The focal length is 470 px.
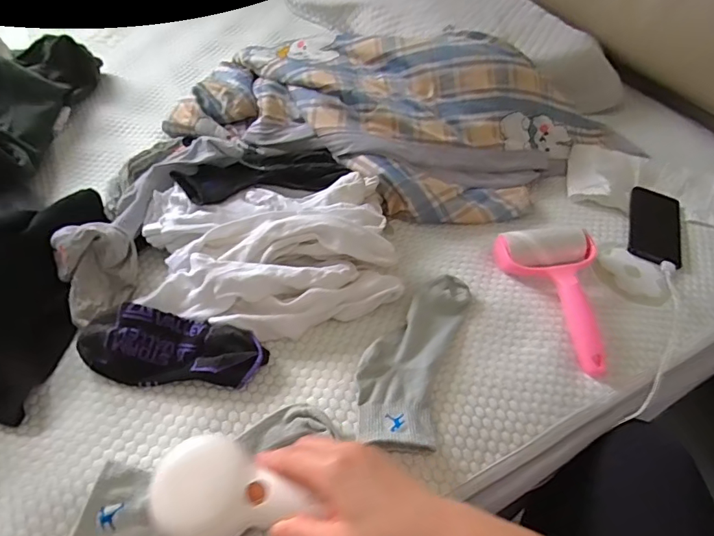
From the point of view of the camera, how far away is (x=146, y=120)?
79.3 cm

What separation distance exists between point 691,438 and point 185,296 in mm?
1016

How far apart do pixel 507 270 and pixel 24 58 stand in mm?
854

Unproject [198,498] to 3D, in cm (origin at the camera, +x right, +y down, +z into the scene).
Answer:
(-11.6, 16.9, 34.4)

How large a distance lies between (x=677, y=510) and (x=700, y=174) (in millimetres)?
551

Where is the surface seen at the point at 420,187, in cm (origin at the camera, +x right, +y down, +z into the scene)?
(8.6, -10.9, 63.4)

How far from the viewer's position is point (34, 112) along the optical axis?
676 millimetres

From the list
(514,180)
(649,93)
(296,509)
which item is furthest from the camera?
(649,93)

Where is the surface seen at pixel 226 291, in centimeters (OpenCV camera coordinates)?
(-14.0, 2.5, 50.2)

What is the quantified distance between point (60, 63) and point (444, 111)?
0.653 meters

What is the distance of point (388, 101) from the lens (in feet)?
2.281

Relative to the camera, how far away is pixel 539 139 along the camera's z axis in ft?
2.429

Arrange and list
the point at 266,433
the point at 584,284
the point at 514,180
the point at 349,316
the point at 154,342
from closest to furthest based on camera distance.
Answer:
the point at 266,433
the point at 154,342
the point at 349,316
the point at 584,284
the point at 514,180

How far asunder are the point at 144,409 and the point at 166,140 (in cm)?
46.2

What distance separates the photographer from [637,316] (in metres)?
0.565

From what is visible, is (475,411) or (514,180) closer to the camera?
(475,411)

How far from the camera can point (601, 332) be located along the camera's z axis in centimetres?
54.5

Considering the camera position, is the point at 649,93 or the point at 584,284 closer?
the point at 584,284

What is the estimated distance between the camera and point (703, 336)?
56.9 centimetres

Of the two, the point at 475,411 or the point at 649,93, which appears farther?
the point at 649,93

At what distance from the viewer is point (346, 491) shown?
0.313 metres

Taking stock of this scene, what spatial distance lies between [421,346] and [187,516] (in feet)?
0.880

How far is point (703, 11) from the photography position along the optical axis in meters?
0.814
